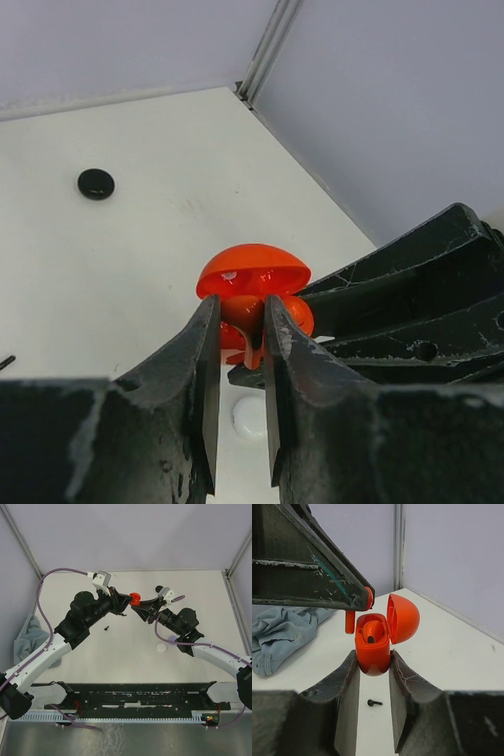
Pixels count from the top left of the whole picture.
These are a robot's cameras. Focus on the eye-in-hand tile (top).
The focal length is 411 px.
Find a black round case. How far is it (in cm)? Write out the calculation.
Location: (96, 184)
Edge pixels: (78, 184), (113, 184)
Apparent span = 113 - 78 = 35 px
Physical span ≈ 4.7 cm
Depth = focal length × physical span / apparent span = 411 × 4.7 / 35 = 55.2 cm
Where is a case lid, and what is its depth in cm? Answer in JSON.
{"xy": [253, 269], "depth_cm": 15.8}
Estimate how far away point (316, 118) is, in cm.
82.3
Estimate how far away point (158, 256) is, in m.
0.554
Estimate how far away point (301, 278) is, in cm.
16.6
